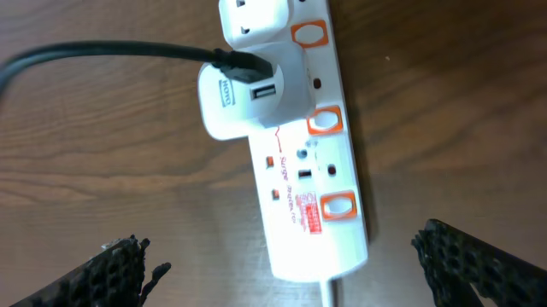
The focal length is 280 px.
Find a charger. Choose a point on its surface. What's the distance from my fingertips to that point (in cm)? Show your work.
Where the fingertips would meet: at (270, 253), depth ≈ 9.5 cm
Charger: at (245, 107), depth ≈ 15.3 cm
Forward = object depth - fingertip depth = 15.3 - 9.5 = 5.8 cm
Right of the fingertips ≈ -1.4 cm
Down from the fingertips ≈ -5.9 cm
Total distance = √(forward² + right² + down²) = √(5.8² + (-1.4)² + (-5.9)²) = 8.4 cm
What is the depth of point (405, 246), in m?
0.19
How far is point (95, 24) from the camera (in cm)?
27.6
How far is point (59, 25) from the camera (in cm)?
29.5
